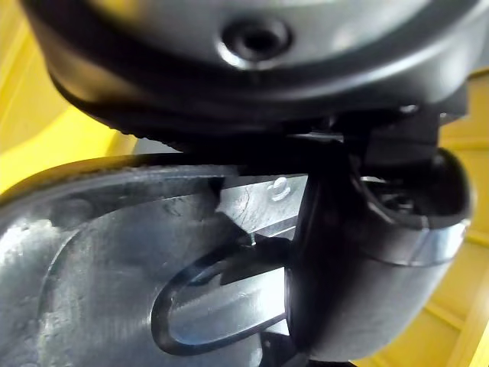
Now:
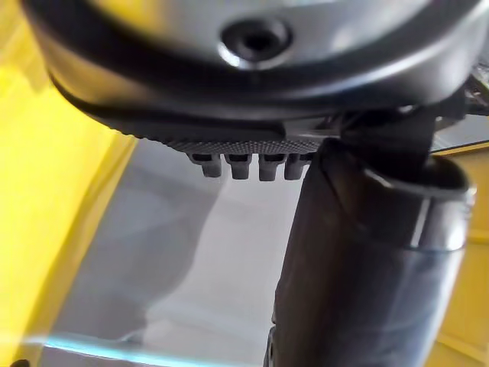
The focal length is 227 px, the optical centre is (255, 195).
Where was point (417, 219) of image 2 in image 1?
moved
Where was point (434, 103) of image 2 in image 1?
on the gripper
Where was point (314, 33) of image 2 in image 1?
moved
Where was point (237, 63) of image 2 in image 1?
moved
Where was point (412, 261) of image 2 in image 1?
moved
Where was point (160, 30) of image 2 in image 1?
moved
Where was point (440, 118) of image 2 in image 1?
on the gripper
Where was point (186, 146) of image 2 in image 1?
on the gripper
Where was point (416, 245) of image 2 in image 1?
moved
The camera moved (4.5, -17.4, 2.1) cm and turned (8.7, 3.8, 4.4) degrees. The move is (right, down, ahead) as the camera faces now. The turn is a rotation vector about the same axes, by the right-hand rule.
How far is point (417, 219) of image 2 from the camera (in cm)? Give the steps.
In image 1: it moved, so can't triangulate
Depth by eye ≈ 4.3 cm
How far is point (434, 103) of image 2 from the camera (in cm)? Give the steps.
In image 1: it moves with the camera, so can't triangulate
Depth by eye ≈ 4.8 cm
